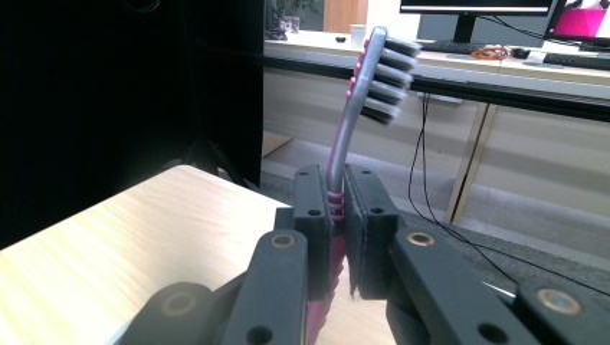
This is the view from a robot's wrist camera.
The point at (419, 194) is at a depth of five feet.
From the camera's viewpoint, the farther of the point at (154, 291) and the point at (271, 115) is the point at (271, 115).
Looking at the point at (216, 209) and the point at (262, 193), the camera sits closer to the point at (216, 209).
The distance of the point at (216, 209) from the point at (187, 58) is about three feet.
